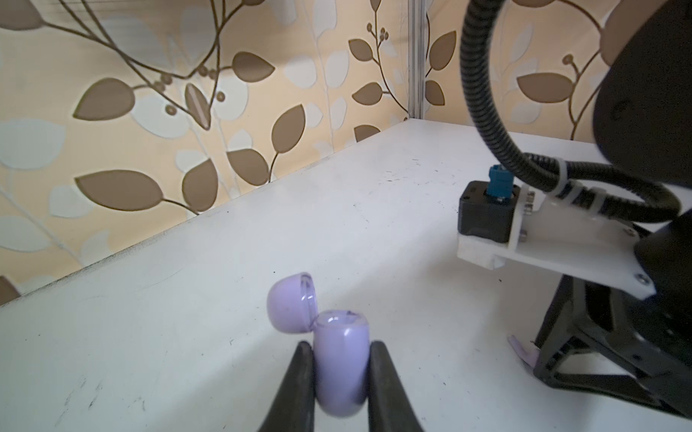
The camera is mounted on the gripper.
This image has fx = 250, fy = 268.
Camera distance of the point at 187,128?
a: 46.5 cm b: 81.4 cm c: 26.6 cm d: 15.2 cm
Answer: a: 46.5 cm
What's the front-to-back distance from the point at 516,360 to the point at 104,160, relative to the camera?
a: 42.0 cm b: 19.6 cm
Answer: b: 19.6 cm
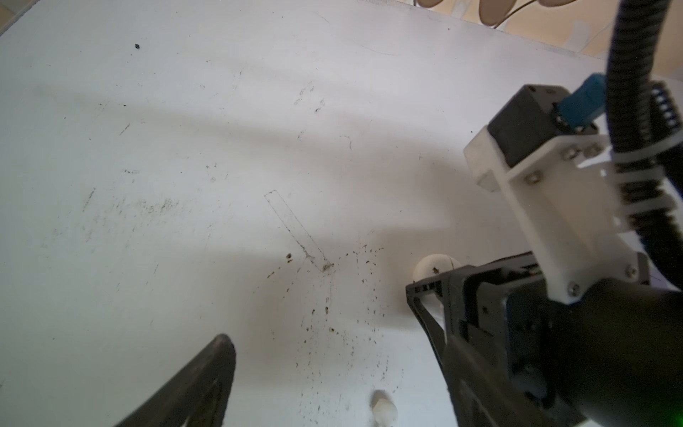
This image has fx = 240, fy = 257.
Camera distance of the point at 61,231?
a: 11.3 cm b: 27.6 cm c: 43.0 cm d: 17.7 cm
Answer: d: 17.7 cm
What's the front-to-back distance from the point at 169,335 to the point at 234,200, relative to the camera?
a: 4.8 cm b: 2.4 cm
Answer: a: 4.8 cm
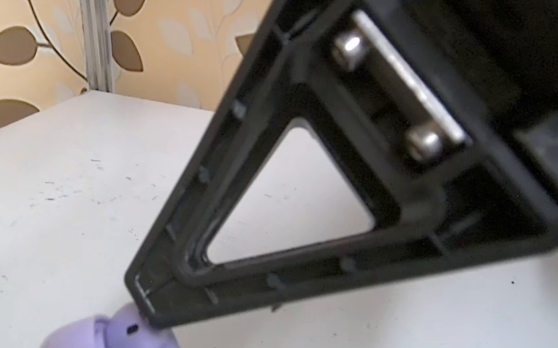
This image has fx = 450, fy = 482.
Camera distance of the point at 95,329?
a: 19.9 cm b: 9.7 cm c: 4.8 cm d: 2.3 cm
Answer: b: 9.7 cm
What's the front-to-back distance from the point at 235,156 to the point at 178,29, relative to the camera?
a: 65.3 cm b: 32.0 cm c: 133.2 cm
Answer: a: 65.3 cm
